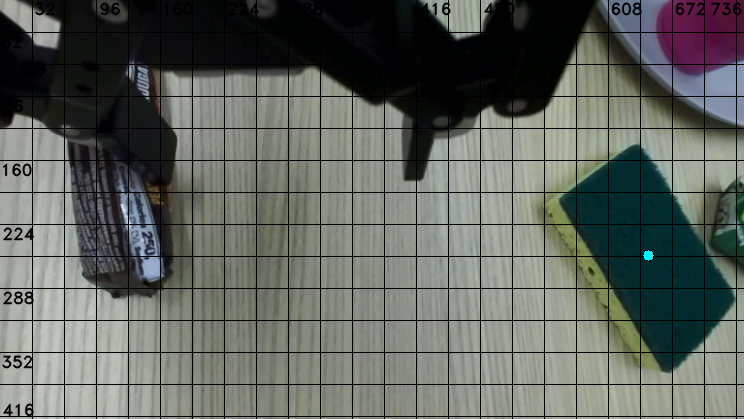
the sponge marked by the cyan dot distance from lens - 23.2 cm.
